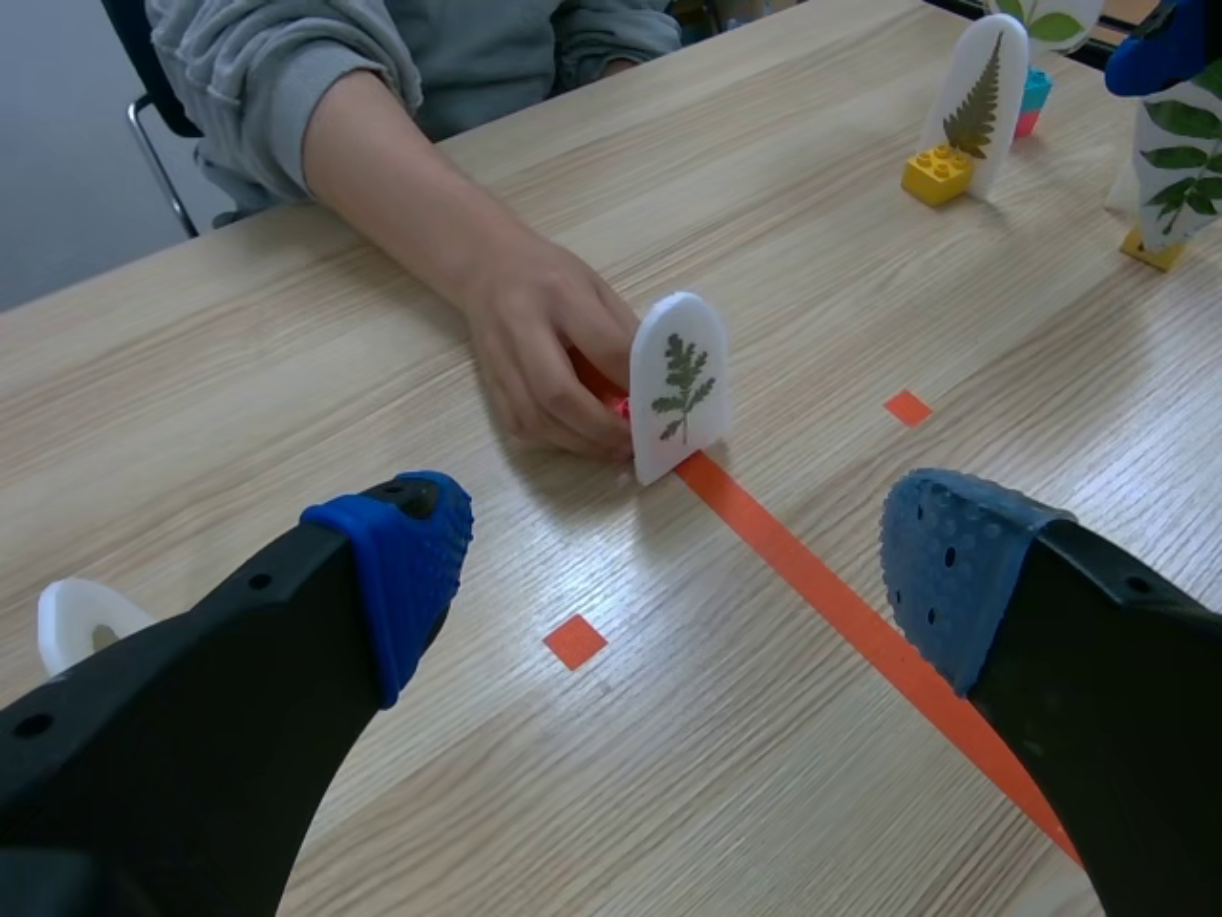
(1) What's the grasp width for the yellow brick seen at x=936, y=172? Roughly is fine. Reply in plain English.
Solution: The breadth of the yellow brick seen at x=936, y=172 is about 4 centimeters.
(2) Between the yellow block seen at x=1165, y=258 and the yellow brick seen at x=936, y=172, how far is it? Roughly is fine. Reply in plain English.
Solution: The distance separating the yellow brick seen at x=936, y=172 and the yellow block seen at x=1165, y=258 is roughly 15 centimeters.
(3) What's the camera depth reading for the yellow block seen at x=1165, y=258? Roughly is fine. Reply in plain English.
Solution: Measured from the camera, the yellow block seen at x=1165, y=258 is 46 centimeters away.
